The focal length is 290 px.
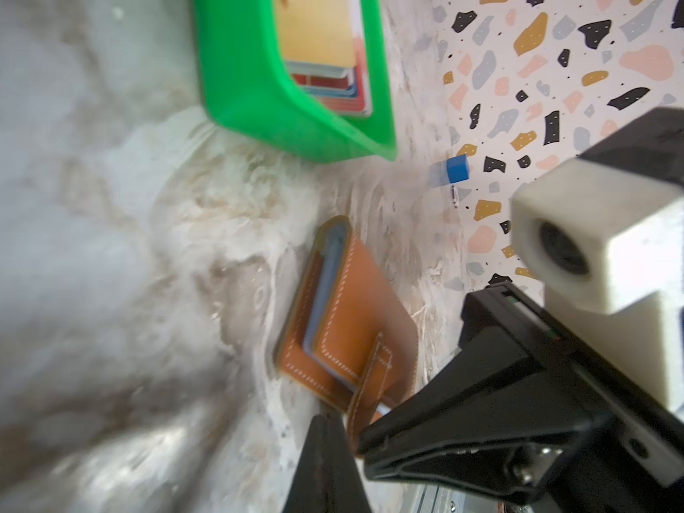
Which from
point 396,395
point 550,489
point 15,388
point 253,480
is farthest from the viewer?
point 396,395

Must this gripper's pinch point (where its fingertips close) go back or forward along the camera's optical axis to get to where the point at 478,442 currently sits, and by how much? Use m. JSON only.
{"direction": "forward", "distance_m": 0.017}

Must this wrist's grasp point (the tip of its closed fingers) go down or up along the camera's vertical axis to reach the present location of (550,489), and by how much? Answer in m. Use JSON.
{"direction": "down", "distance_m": 0.041}

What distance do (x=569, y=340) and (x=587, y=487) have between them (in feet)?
0.177

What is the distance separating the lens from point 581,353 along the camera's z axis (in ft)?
0.407

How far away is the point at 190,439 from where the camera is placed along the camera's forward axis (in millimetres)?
83

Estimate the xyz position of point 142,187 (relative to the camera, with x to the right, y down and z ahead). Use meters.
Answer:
(-0.058, -0.019, 0.081)

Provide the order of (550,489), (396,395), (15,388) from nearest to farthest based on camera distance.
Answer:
(15,388), (550,489), (396,395)

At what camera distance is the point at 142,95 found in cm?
8.4

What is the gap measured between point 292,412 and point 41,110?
0.399ft

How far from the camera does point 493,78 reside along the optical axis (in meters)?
0.600

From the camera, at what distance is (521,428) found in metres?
0.106

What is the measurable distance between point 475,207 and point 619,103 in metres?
0.263

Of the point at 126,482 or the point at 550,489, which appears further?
the point at 550,489

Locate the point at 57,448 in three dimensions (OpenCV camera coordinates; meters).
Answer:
(-0.063, 0.040, 0.058)

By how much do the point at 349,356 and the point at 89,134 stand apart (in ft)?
0.383

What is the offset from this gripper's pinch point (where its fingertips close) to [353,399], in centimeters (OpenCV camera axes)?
(1.0, 1.0, 4.1)

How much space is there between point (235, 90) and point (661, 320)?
0.139 metres

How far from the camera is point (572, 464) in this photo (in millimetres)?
122

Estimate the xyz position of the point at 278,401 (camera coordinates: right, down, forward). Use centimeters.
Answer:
(-2.6, 5.6, 11.6)

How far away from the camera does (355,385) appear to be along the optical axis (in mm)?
137

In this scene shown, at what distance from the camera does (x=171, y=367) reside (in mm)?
82

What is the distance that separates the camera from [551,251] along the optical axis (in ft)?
0.303

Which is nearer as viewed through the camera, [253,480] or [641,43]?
[253,480]

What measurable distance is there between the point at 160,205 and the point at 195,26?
0.065m

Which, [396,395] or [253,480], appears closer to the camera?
[253,480]

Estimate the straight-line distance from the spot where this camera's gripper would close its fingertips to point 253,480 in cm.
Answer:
3.6
